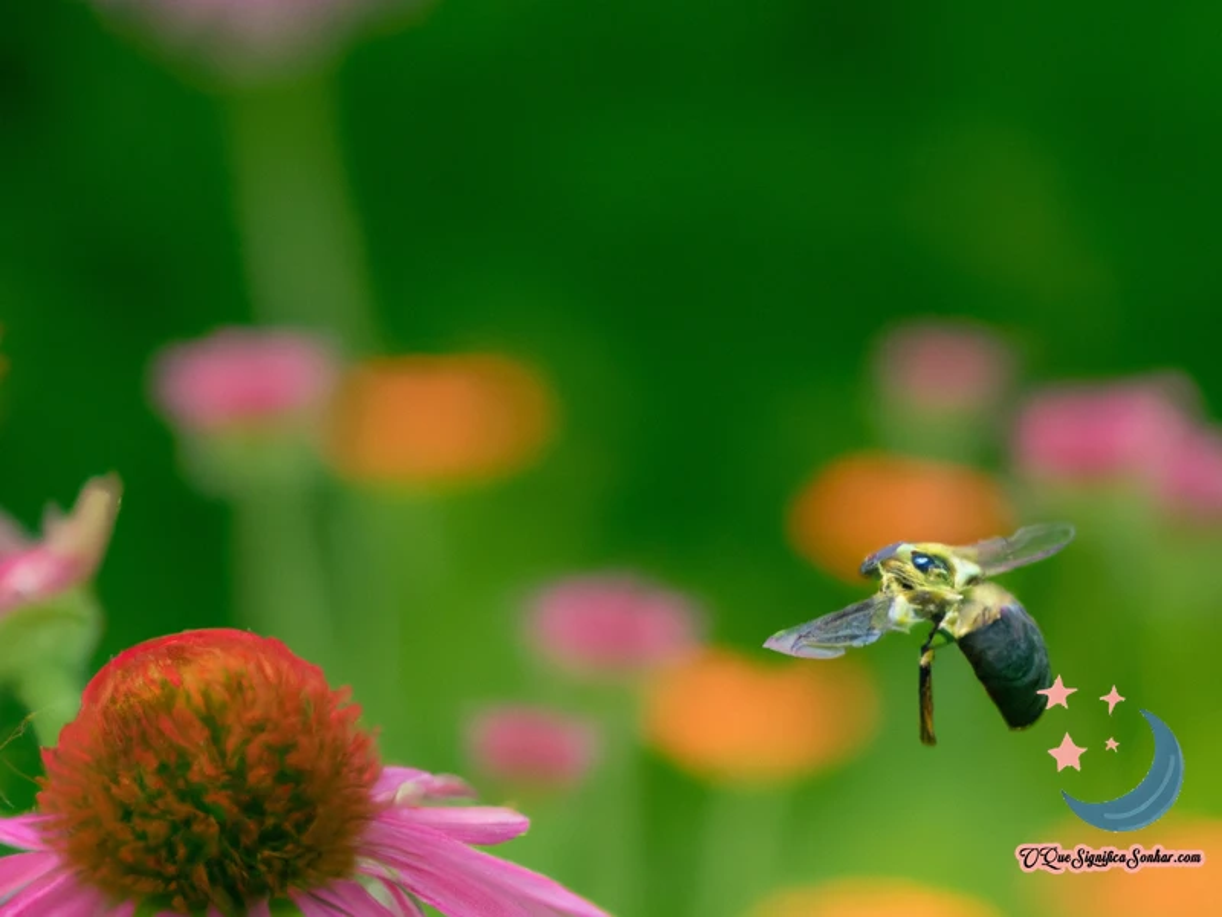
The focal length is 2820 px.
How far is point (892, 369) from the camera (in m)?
0.56
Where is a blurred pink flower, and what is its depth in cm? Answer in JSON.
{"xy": [245, 379], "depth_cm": 48.6}
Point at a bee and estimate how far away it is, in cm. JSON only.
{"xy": [950, 618], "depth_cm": 24.2}
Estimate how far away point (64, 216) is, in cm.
70.0
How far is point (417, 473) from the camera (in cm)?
53.6
